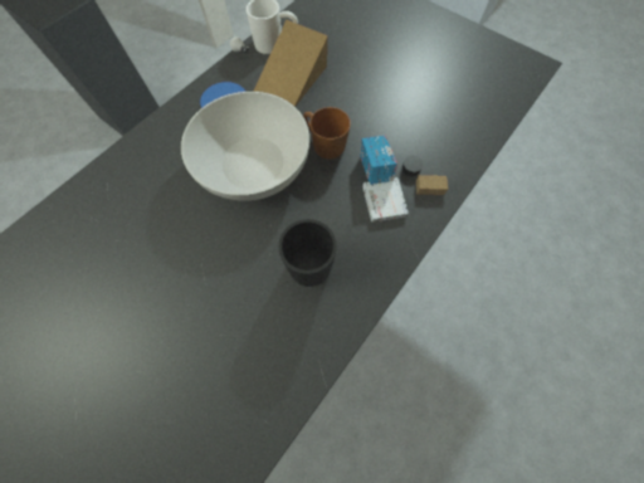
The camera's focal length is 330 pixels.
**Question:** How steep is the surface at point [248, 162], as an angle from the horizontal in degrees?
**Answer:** 0

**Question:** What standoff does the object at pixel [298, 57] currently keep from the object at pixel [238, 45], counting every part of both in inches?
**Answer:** 3

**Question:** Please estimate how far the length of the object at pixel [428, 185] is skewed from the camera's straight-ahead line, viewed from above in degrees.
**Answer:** 87

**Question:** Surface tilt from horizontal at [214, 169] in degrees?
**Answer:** 33

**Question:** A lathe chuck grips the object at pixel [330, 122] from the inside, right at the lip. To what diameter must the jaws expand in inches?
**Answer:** 3

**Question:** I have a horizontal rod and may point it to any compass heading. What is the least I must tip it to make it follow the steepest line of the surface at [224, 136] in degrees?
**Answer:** 35

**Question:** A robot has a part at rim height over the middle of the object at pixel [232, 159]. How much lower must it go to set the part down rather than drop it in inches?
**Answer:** 3

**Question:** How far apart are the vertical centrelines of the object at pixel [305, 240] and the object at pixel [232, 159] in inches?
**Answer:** 10

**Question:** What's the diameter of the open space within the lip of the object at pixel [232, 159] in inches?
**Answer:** 9

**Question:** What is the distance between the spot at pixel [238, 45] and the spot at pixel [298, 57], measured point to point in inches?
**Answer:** 6

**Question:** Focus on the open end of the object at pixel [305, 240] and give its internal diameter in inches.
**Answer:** 3

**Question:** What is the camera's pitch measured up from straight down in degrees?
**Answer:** 22

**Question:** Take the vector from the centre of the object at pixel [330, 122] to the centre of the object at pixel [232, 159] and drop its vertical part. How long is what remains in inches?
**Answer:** 6

